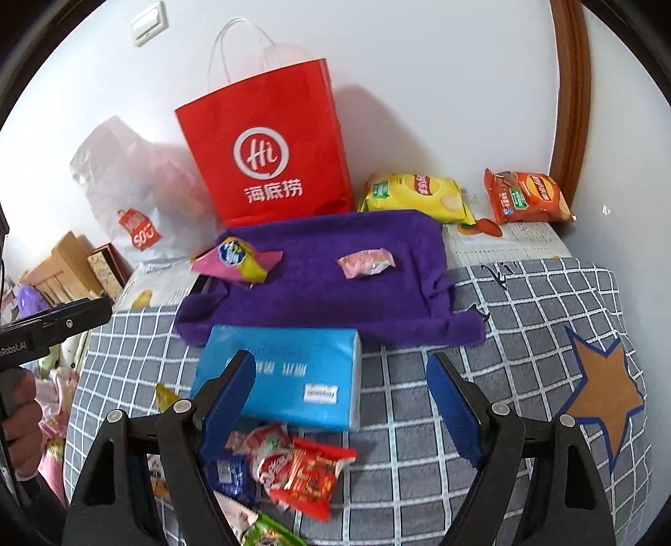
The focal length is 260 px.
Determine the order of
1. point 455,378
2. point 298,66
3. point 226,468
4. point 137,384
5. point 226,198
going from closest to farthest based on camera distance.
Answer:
1. point 455,378
2. point 226,468
3. point 298,66
4. point 137,384
5. point 226,198

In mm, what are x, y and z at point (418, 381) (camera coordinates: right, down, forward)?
(77, 94, 236)

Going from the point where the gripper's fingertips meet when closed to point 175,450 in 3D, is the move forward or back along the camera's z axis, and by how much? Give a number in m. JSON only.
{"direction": "back", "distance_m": 0.081}

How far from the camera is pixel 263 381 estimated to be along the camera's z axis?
199mm

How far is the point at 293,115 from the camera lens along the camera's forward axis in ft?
0.910

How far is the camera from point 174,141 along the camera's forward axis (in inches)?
15.54

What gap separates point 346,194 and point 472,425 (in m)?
0.361

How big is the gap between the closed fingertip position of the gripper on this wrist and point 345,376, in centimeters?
7.5

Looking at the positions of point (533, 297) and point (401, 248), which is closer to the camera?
point (533, 297)

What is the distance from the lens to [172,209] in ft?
1.173

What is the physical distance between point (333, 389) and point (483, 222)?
0.375 metres

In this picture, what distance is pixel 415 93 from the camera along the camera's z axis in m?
0.343

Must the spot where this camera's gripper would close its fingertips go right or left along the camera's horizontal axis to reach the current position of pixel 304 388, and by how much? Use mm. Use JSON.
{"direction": "left", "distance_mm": 30}

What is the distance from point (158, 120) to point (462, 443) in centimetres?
64.6

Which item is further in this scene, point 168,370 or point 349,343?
point 168,370

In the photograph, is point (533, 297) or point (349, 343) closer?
point (349, 343)

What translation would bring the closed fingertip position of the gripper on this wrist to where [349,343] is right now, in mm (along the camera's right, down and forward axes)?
(6, 12, 85)

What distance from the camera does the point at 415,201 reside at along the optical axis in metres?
0.383

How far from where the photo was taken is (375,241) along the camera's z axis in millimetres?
377

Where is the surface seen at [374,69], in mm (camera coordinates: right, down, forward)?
(56, -361, 318)

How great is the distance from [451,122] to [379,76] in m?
0.155

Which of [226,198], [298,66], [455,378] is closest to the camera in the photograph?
[455,378]

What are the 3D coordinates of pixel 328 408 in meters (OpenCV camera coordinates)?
(-0.009, 0.093, 0.181)

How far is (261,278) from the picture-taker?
34.1cm

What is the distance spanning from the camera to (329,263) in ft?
1.194

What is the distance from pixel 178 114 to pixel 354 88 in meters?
0.289

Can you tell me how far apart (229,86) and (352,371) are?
36.8 centimetres
